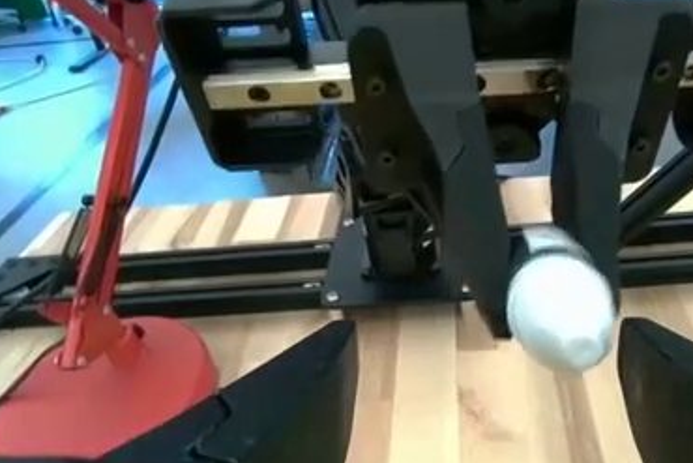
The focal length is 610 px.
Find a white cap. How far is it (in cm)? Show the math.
Pixel: (559, 293)
Endpoints: (509, 304), (614, 317)
Apparent span = √((614 - 509)² + (317 - 304)²) = 106 px
Real span ≈ 1.8 cm
Distance from the camera = focal length × real span / apparent span = 610 × 1.8 / 106 = 10.4 cm
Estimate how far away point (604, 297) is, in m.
0.105
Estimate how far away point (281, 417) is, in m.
0.070
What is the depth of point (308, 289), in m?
0.503
